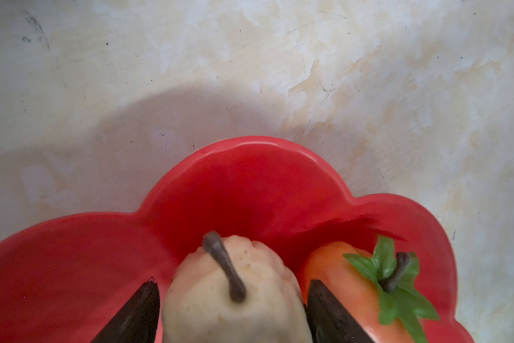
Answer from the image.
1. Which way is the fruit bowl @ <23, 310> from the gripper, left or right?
Left
